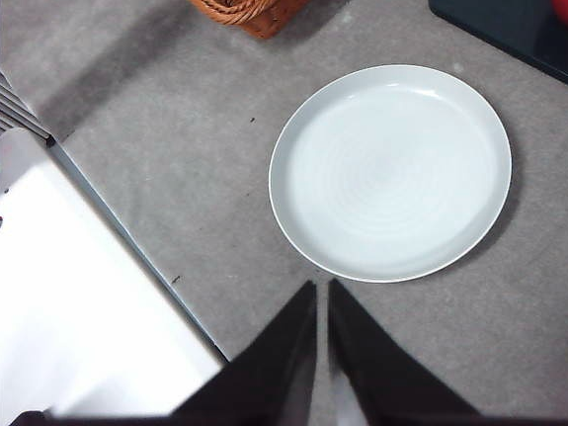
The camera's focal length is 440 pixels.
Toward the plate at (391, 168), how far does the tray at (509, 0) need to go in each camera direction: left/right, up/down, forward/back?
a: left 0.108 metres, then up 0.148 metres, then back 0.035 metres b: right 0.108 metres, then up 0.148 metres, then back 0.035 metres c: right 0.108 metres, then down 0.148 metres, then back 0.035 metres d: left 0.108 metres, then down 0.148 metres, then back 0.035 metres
d
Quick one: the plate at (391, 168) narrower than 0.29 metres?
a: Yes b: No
a
